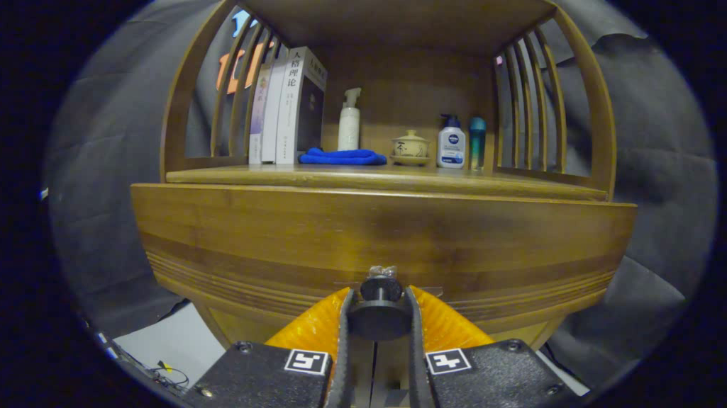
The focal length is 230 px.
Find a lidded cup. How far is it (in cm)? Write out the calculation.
Position in the image: (411, 146)
Endpoints: (392, 146), (429, 148)
Size in pixels = √((429 - 392)² + (148 - 146)²) = 37 px
Physical size ≈ 7.4 cm
Depth = focal length × physical size / size in pixels = 230 × 7.4 / 37 = 46.0 cm
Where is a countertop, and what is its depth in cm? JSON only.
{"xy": [384, 180], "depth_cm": 15.7}
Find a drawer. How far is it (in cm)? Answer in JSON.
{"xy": [376, 241], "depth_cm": 15.2}
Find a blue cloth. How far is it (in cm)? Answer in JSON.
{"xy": [342, 156], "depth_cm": 37.8}
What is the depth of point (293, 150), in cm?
36.0
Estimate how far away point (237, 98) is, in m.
0.30
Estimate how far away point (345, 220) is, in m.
0.15
